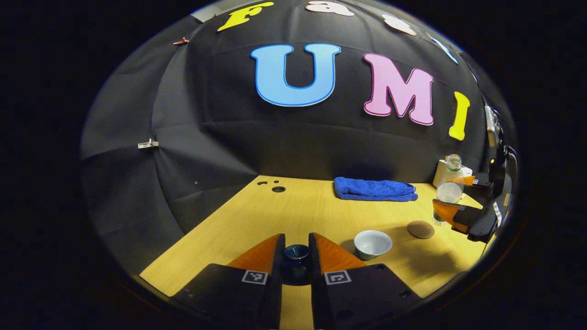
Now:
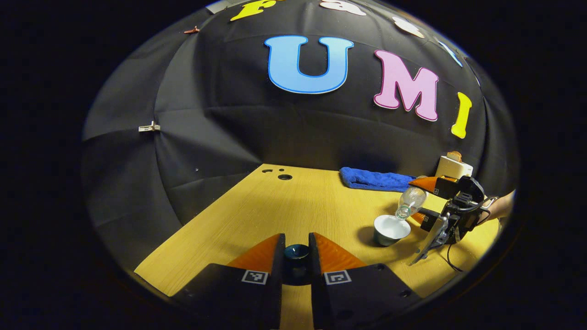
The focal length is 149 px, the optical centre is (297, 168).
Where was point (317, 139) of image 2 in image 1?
[309, 150]
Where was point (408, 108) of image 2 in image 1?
[401, 113]
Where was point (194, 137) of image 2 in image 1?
[191, 152]
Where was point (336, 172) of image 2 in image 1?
[331, 182]
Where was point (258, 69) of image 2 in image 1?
[246, 83]
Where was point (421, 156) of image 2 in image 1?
[417, 161]
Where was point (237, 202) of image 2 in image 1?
[231, 216]
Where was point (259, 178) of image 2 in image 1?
[254, 190]
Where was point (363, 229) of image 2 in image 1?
[349, 242]
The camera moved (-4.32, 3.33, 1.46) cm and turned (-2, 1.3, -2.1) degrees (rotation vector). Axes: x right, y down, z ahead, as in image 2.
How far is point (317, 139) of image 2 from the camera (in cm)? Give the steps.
In image 1: (309, 150)
Lens distortion: small
Without the rotation = (309, 150) rotated by (2, -1.3, 2.1) degrees = (306, 145)
Disparity in x = 306 - 317 = -11 px
Pixels from centre = 306 - 297 = 9 px
Depth = (focal length * move right - pixels from centre * move ahead) / disparity = (149 * (-4.32) - 9 * 1.46) / (-11) = (-643.68 - 13.14) / (-11) = -656.82 / (-11) = 59.7 cm
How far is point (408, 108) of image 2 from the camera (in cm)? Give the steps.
In image 1: (401, 113)
Lens distortion: too large to triangulate
Estimated depth ~ 44.2 cm
